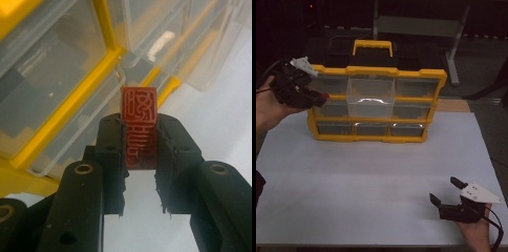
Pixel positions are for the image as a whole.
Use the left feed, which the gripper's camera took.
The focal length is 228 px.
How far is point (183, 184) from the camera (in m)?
0.080
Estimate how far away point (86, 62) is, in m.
0.171
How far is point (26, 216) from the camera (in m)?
0.061
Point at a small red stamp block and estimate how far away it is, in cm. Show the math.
Location: (137, 126)
Endpoints: (139, 87), (139, 168)
Span in the image = 168 - 87 = 81 px
Actual span ≈ 3.9 cm
Depth = focal length * actual span / span in the image = 228 * 3.9 / 81 = 11.0 cm
